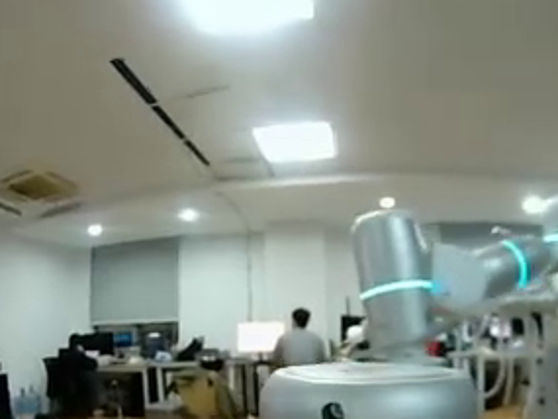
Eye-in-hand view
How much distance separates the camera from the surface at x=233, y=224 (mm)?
5381 millimetres

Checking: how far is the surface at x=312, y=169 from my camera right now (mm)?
4068 millimetres

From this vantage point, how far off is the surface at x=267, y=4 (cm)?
189.0 centimetres

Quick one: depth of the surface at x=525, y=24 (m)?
1.851 metres

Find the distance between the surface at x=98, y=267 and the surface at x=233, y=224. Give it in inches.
86.5 inches

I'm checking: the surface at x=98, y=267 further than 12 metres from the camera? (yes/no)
no

